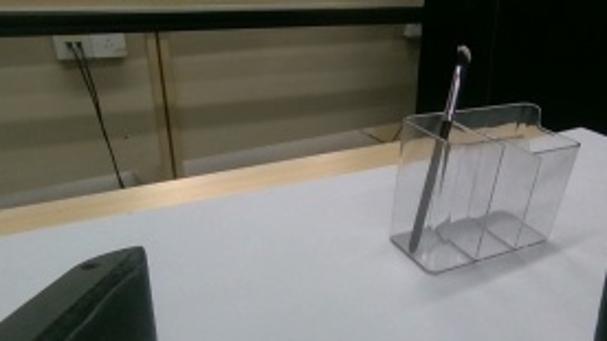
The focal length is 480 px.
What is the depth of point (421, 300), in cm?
32.4
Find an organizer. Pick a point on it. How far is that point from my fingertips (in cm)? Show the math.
Where the fingertips would meet: at (369, 265), depth ≈ 11.4 cm
Organizer: at (480, 181), depth ≈ 31.9 cm
Forward = object depth − fingertip depth = 31.9 − 11.4 = 20.5 cm
Right of the fingertips ≈ 9.2 cm
Down from the fingertips ≈ -4.2 cm
Distance = √(forward² + right² + down²) = √(20.5² + 9.2² + (-4.2)²) = 22.9 cm
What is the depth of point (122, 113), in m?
1.378
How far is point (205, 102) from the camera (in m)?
1.513
